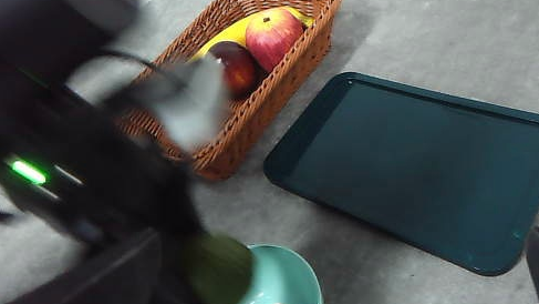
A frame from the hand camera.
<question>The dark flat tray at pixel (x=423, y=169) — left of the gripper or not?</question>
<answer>No</answer>
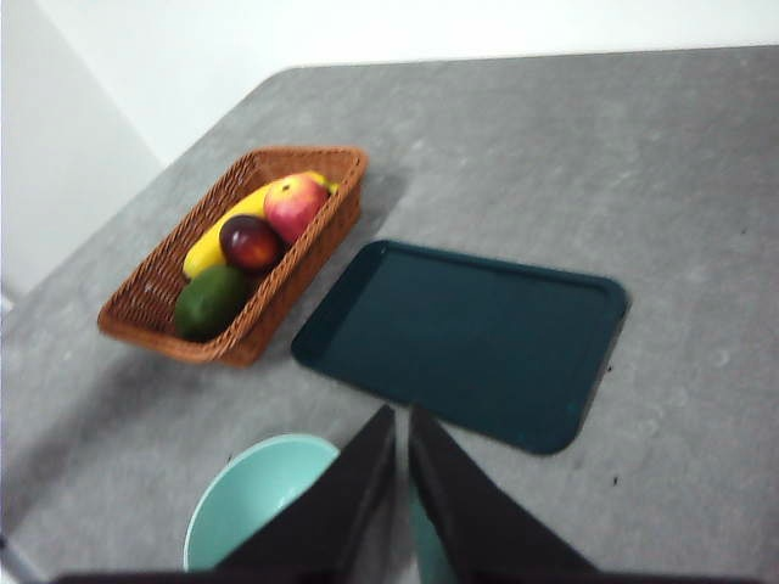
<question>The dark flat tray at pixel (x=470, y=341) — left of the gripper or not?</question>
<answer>No</answer>
